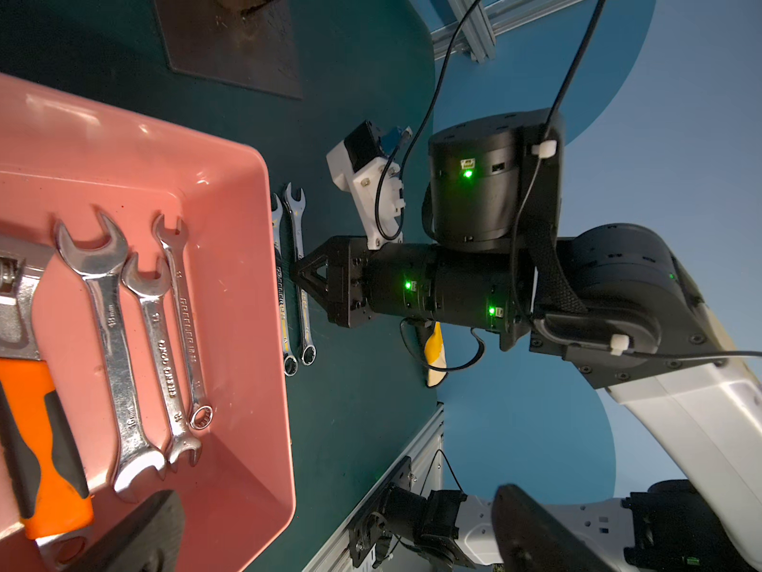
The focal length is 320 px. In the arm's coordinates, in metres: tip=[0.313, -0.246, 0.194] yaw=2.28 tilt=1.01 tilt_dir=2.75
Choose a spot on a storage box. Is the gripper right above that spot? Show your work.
Storage box: pixel (184, 148)
Where the gripper would land: (105, 372)
Offset right in the image ≈ 0.020 m
Offset up in the image ≈ 0.117 m
Image right, in the arm's axes = (cos(yaw), sin(yaw)) = (cos(2.28), sin(2.28)) = (-0.651, 0.759)
Image up, in the arm's axes = (-sin(yaw), cos(yaw)) = (-0.759, -0.651)
Move = offset right × image right + offset up × image up = 0.020 × (-0.651, 0.759) + 0.117 × (-0.759, -0.651) = (-0.102, -0.061) m
Goal = tip + move = (0.313, -0.246) + (-0.102, -0.061) = (0.211, -0.307) m
Length of the move = √((-0.102)² + (-0.061)²) = 0.119 m
Lined up (within 0.02 m)? 0.119 ≥ 0.02, so no
